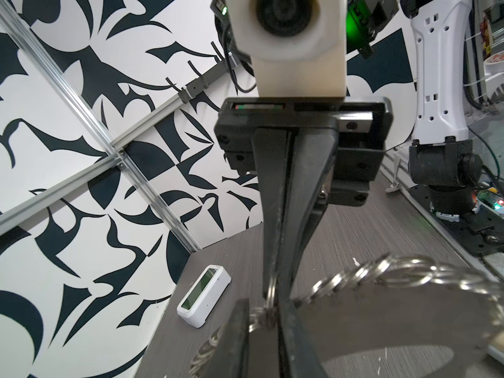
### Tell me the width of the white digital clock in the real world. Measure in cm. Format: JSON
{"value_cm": 7.4}

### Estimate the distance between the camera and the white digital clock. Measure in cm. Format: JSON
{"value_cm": 50.7}

